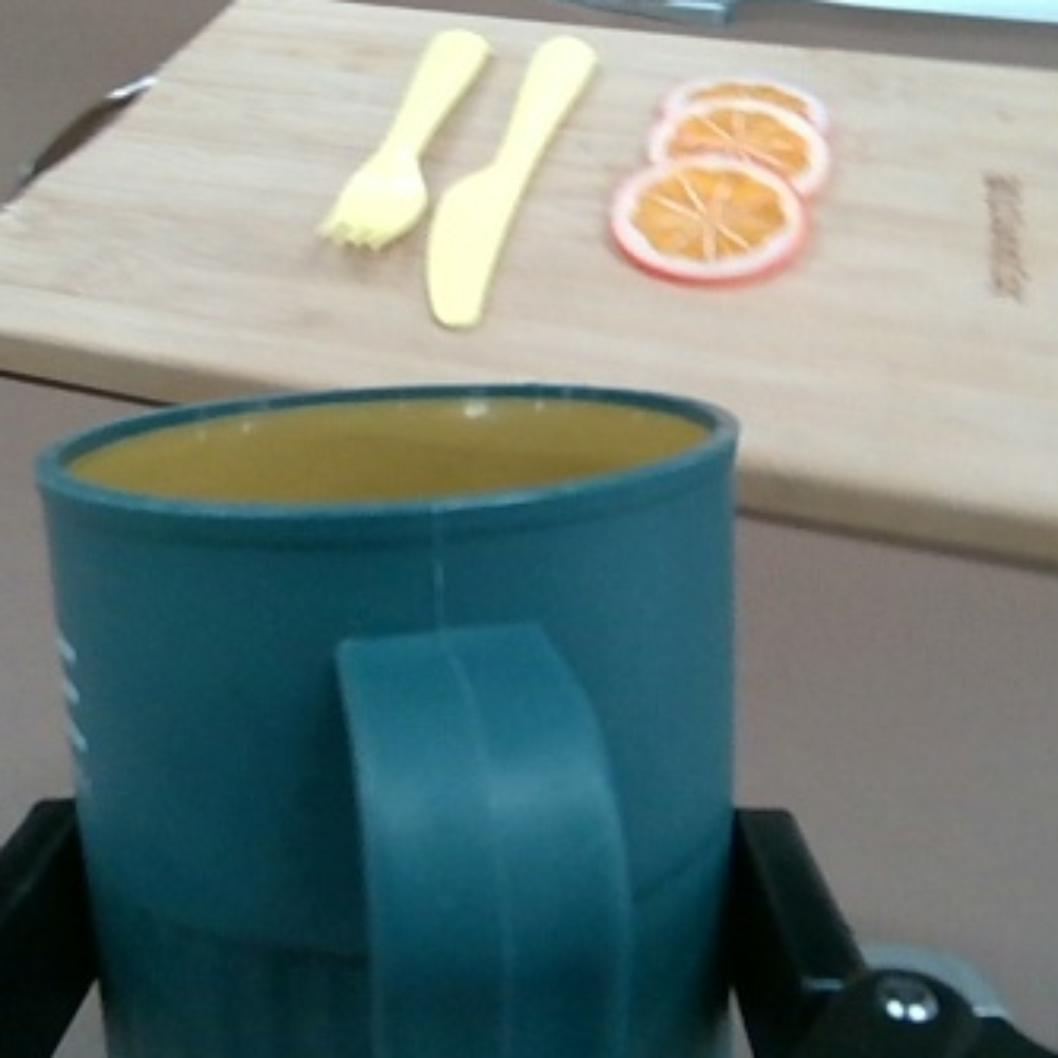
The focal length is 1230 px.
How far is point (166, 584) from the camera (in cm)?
11.2
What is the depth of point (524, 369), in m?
0.321
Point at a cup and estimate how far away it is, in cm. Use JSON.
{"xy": [400, 638], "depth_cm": 11.1}
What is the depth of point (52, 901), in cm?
13.7
